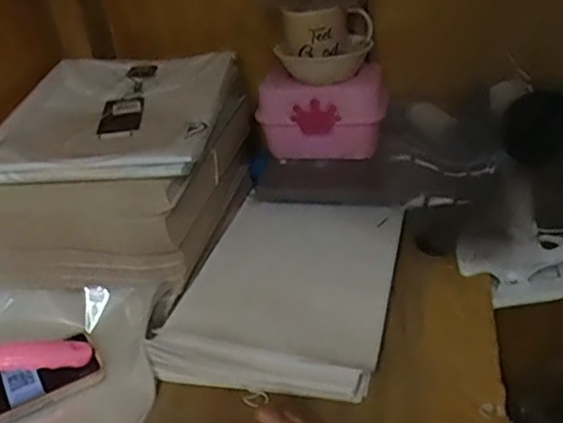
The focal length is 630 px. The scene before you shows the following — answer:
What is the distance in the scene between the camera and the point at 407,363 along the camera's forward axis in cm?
61.9

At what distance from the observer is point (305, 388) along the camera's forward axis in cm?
59.2

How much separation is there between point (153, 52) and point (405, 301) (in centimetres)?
60.4

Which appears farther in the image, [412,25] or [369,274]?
[412,25]

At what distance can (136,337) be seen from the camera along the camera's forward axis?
2.162 feet

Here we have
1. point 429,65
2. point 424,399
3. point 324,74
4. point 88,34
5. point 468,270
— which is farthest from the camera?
point 429,65

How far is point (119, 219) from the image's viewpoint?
0.673m

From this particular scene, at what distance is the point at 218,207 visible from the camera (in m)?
0.803

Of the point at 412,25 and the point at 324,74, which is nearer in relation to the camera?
the point at 324,74

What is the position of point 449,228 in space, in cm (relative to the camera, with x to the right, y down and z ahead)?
(20.5, 2.0, 76.6)

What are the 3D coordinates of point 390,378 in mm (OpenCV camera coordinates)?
(103, 157, 594)

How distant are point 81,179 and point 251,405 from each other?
0.293m

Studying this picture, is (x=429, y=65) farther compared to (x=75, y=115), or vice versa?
(x=429, y=65)

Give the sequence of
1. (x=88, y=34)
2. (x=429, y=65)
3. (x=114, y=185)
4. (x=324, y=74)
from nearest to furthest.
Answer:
1. (x=114, y=185)
2. (x=324, y=74)
3. (x=88, y=34)
4. (x=429, y=65)

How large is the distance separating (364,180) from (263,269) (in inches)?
7.12

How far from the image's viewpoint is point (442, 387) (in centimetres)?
58.7

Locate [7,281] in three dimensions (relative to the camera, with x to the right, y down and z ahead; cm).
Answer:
(-32.1, 8.2, 73.3)

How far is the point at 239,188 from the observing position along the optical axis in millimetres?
899

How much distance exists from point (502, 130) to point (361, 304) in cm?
24.0

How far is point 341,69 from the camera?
0.829m

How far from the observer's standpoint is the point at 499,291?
738mm

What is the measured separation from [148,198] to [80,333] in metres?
0.171

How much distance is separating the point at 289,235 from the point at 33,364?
1.049ft
